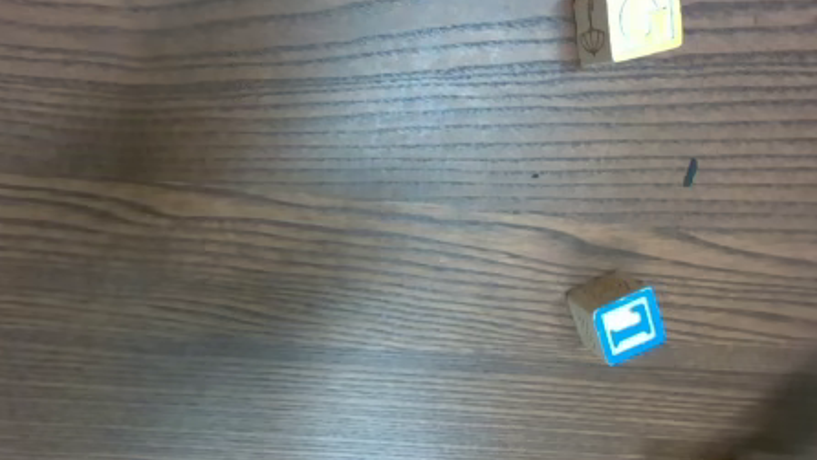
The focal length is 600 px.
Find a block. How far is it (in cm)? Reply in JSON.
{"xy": [627, 13], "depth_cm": 23.2}
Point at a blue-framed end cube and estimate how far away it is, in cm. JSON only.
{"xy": [627, 321], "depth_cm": 27.5}
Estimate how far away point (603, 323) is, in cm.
27.3
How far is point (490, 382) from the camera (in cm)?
31.1
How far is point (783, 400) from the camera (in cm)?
33.6
